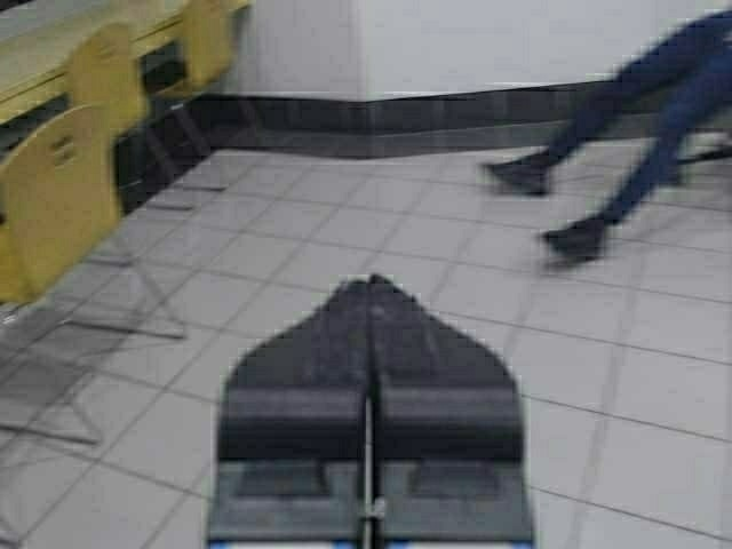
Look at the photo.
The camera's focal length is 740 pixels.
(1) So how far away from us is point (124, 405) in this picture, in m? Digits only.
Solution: 1.98
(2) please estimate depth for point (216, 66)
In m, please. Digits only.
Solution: 2.86
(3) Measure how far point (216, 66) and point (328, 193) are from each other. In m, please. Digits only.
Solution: 0.67
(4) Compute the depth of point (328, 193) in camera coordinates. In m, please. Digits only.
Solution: 2.82
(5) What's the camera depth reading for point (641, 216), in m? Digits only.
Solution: 2.45
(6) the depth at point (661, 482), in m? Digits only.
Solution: 1.54
